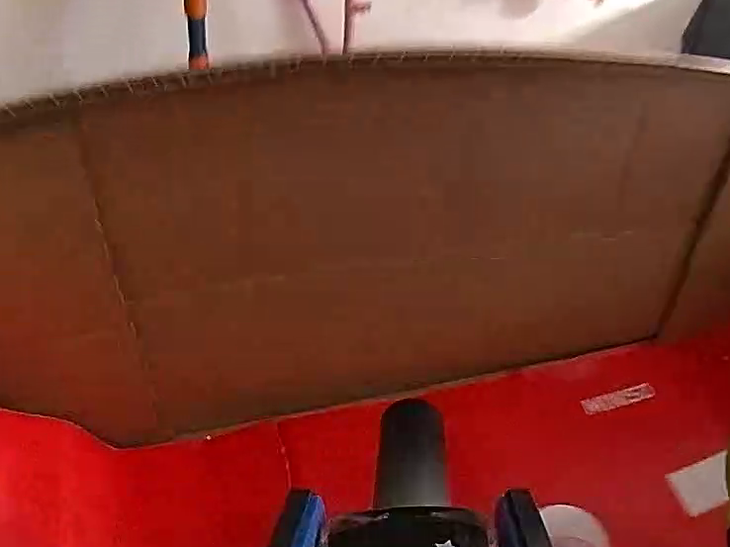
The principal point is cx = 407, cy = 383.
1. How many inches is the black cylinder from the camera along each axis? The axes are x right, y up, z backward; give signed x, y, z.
(0.0, -1.0, -4.7)
